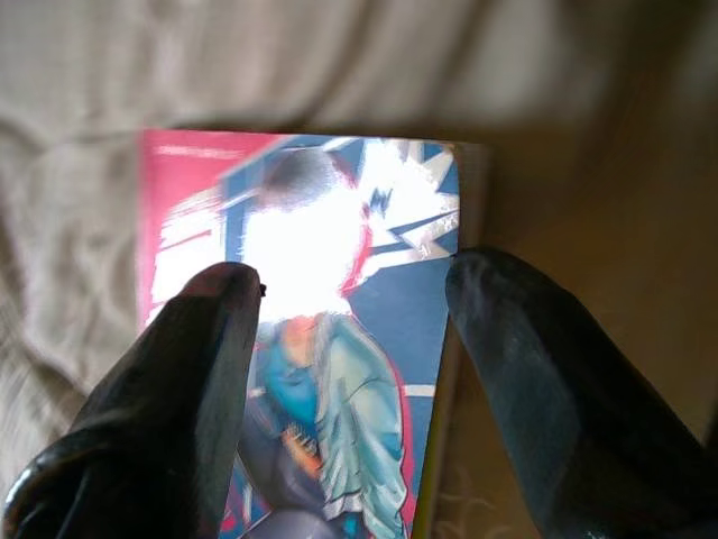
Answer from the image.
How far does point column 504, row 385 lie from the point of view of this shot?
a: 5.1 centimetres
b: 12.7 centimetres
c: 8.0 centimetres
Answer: c
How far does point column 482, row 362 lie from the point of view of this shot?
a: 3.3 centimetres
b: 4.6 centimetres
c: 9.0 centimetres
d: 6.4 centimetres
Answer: c
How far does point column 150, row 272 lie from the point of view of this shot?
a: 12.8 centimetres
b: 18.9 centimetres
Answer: b
